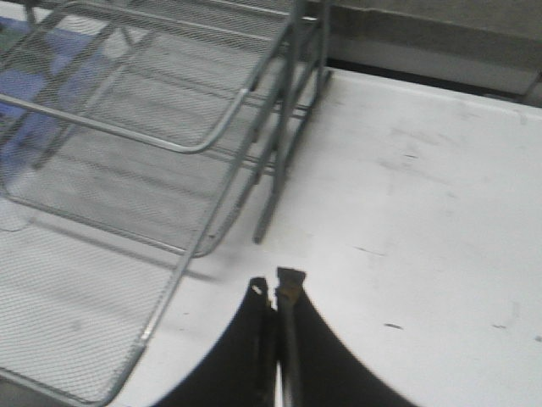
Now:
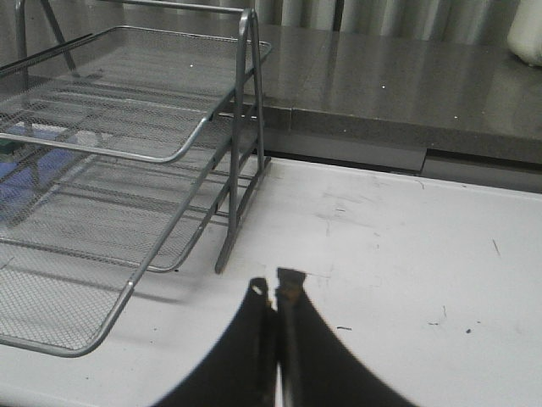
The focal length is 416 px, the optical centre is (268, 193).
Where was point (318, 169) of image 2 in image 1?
[391, 88]
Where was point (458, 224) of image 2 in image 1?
out of view
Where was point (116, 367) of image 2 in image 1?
[146, 356]
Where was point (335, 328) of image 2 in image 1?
[384, 328]
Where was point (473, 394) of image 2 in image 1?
out of view
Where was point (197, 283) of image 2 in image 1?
[234, 255]
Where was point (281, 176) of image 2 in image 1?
[343, 101]
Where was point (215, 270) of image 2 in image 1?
[254, 239]
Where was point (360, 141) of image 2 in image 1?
[452, 55]
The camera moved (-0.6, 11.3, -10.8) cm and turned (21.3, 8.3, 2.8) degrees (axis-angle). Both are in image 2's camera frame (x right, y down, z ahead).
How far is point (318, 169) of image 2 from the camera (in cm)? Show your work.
In image 1: (391, 88)
Lens distortion: small
With the camera's turn undone = (391, 88) rotated by (-21.3, -8.3, -2.8) degrees = (324, 242)
Shift in y = 242 − 169 = 73 px
Pixels from centre = 242 − 193 = 49 px
Depth = (focal length × move down − pixels from centre × move ahead) ÷ shift = (416 × 11.3 − 49 × (-10.8)) ÷ 73 = (4700.8 − (-529.2)) ÷ 73 = 5230 ÷ 73 = 71.6 cm
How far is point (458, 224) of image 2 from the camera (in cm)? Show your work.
In image 1: out of view, so can't triangulate
Depth by eye ≈ 59.5 cm
